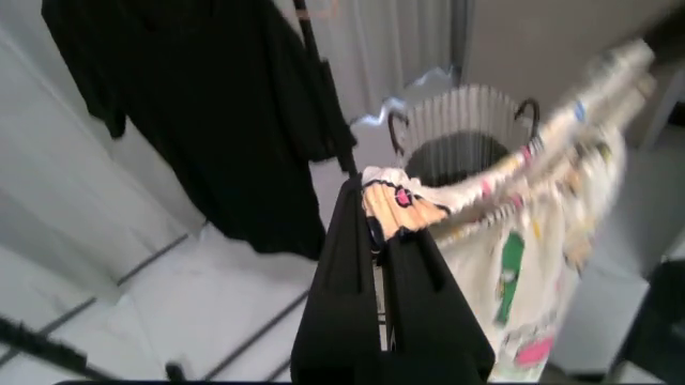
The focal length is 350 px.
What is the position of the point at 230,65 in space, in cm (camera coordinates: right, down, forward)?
(-15.6, -18.3, 49.6)

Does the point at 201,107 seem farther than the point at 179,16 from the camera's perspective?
Yes

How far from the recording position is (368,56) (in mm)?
1612

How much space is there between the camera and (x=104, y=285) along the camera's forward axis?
4.299 ft

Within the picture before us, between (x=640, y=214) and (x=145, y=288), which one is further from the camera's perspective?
(x=145, y=288)

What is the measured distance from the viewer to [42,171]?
1085mm

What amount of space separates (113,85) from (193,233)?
1.00m

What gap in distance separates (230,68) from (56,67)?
83.0 centimetres

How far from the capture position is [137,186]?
129.4cm

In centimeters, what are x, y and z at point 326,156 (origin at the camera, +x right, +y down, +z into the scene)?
(-2.2, -6.2, 58.2)

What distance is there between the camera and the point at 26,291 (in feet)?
3.95

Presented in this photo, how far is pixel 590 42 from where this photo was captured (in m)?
1.27

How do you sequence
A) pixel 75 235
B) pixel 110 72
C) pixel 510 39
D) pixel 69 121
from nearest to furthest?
1. pixel 110 72
2. pixel 69 121
3. pixel 75 235
4. pixel 510 39

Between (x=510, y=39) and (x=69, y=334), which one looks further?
(x=510, y=39)

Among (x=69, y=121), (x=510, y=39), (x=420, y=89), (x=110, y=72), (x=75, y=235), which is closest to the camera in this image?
(x=110, y=72)

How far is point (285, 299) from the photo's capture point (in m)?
1.19

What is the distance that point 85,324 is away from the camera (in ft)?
4.24

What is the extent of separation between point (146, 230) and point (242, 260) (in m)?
0.41

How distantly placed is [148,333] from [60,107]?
0.79 m

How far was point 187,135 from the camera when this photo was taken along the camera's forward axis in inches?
23.80

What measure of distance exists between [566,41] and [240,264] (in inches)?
59.50

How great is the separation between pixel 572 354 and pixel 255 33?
3.442ft

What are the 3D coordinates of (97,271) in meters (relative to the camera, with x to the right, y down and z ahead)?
(-0.912, 0.289, 1.305)
